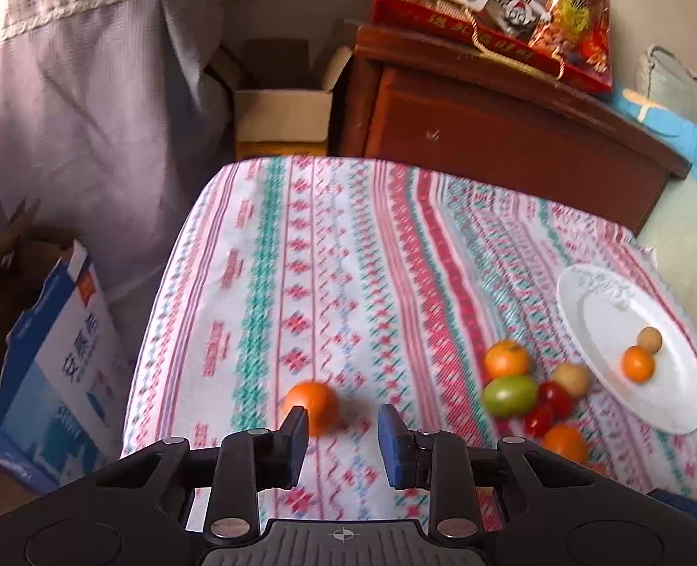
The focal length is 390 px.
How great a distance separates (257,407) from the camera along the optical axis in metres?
0.203

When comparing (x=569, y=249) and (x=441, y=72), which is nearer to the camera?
(x=441, y=72)

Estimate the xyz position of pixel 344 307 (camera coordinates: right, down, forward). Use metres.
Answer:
(-0.003, 0.017, 0.275)

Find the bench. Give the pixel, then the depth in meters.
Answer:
[323,254], 0.318 meters

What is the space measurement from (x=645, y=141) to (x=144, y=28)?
0.614m

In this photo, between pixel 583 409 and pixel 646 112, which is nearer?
pixel 583 409

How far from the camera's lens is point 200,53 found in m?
0.380

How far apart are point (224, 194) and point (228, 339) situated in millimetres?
176

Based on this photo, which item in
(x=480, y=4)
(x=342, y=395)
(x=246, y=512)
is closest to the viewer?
(x=246, y=512)

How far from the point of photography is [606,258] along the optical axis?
0.425 meters

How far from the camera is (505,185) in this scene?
43.5 centimetres

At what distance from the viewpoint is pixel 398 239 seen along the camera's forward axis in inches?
13.93

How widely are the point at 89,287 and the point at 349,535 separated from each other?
47.2 centimetres

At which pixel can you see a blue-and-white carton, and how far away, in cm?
(58, 353), 33.3 cm

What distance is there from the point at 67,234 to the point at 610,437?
0.612m

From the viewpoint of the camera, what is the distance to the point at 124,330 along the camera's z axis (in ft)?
1.684

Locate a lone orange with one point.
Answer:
(310, 412)

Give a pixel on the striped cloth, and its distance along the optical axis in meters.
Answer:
[396,213], 0.384 meters

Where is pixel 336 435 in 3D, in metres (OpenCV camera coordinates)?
(-0.007, 0.083, 0.200)

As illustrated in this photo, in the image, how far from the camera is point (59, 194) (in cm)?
37.0

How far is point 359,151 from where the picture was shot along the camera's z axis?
412 millimetres
